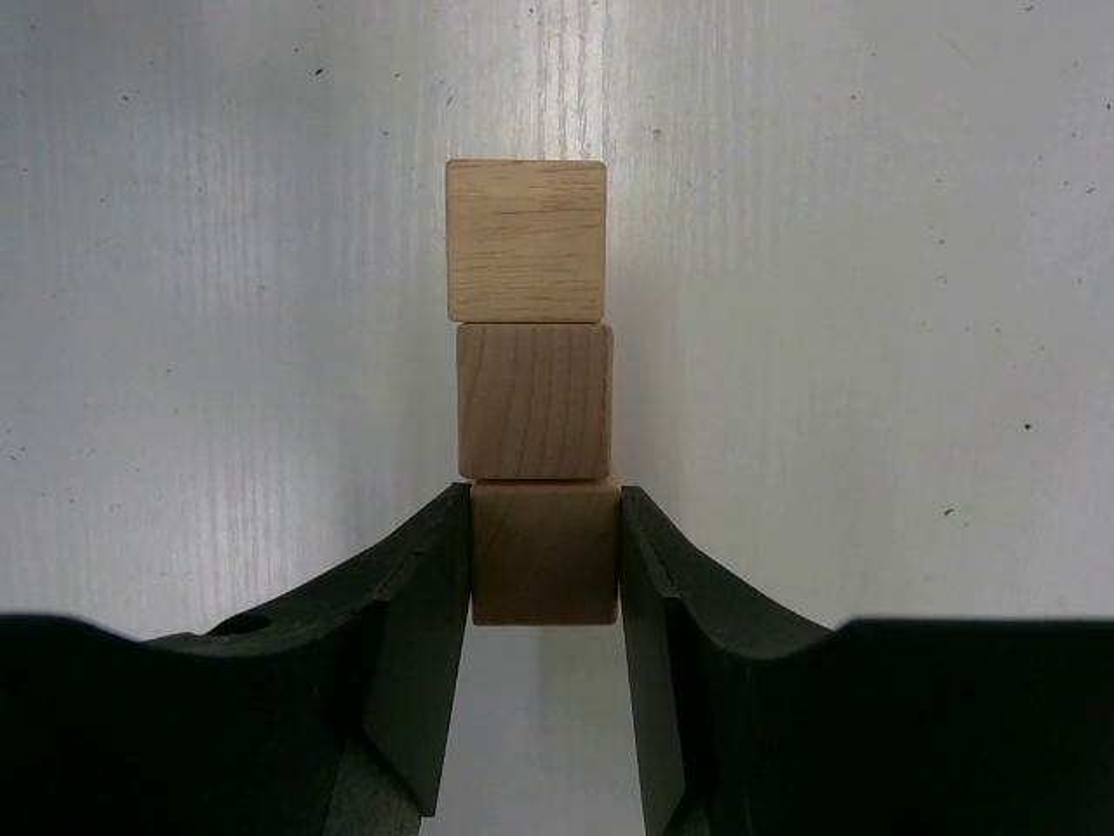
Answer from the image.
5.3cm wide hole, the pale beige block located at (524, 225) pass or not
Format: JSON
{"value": true}
